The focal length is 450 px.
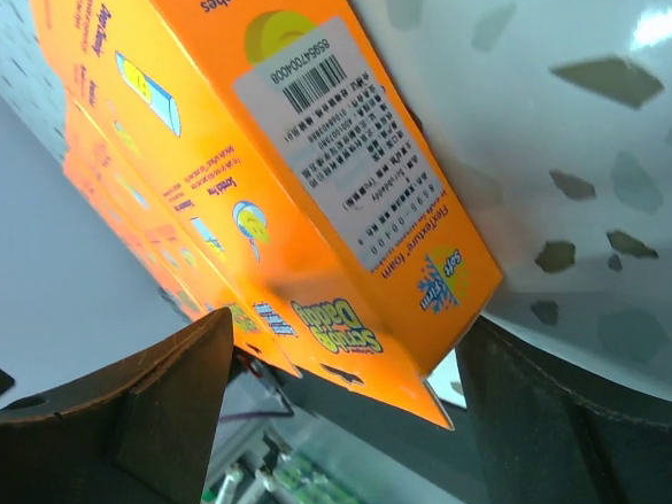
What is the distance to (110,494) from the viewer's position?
7.3cm

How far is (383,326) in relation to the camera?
0.108 meters

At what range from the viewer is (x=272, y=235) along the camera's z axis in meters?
0.115

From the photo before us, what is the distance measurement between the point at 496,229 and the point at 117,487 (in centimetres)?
10.3

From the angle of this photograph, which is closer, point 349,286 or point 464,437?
point 349,286

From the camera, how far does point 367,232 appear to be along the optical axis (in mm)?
103

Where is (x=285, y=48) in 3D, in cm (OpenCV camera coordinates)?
(-1.0, -4.1, 9.3)

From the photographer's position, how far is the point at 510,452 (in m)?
0.097

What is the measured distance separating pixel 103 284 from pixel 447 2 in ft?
2.481

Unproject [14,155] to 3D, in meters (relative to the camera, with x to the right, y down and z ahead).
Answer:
(-0.463, -0.139, 0.659)

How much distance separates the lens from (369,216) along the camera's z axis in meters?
0.104

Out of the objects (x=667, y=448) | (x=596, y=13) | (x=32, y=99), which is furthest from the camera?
(x=32, y=99)

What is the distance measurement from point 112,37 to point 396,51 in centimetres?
6.5

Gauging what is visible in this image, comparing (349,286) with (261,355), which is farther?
(261,355)

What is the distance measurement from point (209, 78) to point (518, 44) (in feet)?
0.193

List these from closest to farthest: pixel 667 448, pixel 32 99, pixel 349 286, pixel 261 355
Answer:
pixel 667 448 → pixel 349 286 → pixel 261 355 → pixel 32 99

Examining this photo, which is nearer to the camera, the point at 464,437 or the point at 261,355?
the point at 464,437

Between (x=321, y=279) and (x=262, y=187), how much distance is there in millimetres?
28

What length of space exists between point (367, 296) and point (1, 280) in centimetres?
74.0

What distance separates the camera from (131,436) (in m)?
0.080

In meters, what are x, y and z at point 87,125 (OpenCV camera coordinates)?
(-0.096, -0.049, 0.177)

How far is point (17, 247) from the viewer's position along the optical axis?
0.666 m

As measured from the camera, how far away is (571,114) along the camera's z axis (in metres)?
0.087
